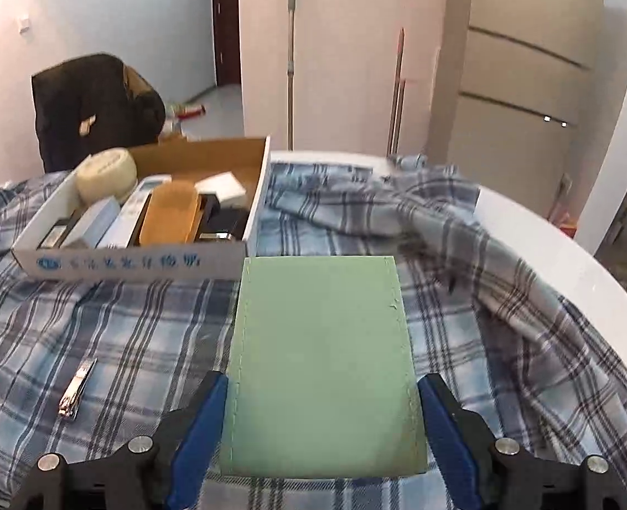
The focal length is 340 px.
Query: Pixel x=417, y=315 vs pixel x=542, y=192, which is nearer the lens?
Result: Pixel x=417, y=315, it seems.
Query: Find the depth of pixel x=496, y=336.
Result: Depth: 0.210 metres.
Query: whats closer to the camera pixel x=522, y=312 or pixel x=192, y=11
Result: Pixel x=522, y=312, it seems.
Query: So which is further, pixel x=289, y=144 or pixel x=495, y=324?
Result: That would be pixel x=289, y=144.
